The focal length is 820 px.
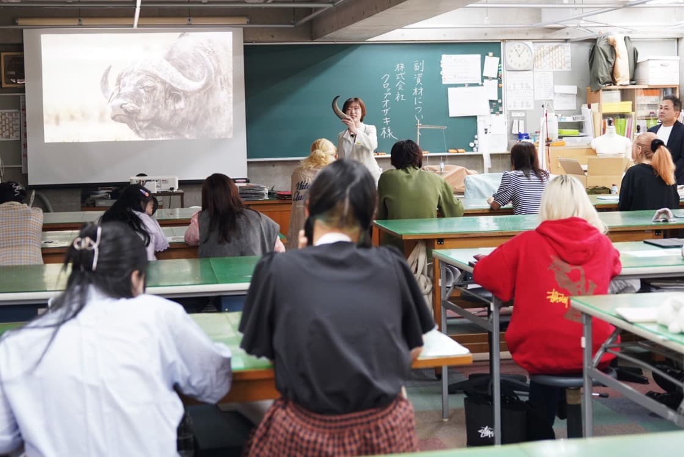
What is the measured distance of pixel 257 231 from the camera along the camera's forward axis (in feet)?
13.9

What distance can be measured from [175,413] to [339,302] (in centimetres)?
46

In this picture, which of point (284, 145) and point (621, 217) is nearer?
point (621, 217)

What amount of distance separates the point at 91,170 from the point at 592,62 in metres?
6.05

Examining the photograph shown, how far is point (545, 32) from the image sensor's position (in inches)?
392

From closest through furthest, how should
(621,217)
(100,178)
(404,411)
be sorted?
(404,411), (621,217), (100,178)

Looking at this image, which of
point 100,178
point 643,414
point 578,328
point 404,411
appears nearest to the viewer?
point 404,411

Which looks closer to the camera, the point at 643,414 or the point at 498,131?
the point at 643,414

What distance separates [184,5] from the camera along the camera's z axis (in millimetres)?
8453

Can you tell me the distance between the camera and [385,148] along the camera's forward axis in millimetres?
9727

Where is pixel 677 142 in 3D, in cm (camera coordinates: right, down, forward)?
(284, -73, 697)

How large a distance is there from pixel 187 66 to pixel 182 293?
6.31 metres

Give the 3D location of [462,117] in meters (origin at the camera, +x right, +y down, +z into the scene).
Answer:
(1.44, -1.33, 9.88)

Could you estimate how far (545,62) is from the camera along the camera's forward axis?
10039 mm

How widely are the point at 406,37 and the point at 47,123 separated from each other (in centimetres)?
415

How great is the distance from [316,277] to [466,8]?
337 inches

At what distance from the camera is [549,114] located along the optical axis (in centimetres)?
980

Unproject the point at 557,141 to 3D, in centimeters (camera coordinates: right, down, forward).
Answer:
(250, -101, 956)

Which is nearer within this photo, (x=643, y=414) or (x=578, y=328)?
(x=578, y=328)

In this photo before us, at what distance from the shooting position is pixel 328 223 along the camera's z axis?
6.21 ft

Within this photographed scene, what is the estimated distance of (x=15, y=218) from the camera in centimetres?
468

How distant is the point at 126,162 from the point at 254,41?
198 centimetres

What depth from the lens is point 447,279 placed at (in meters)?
4.83
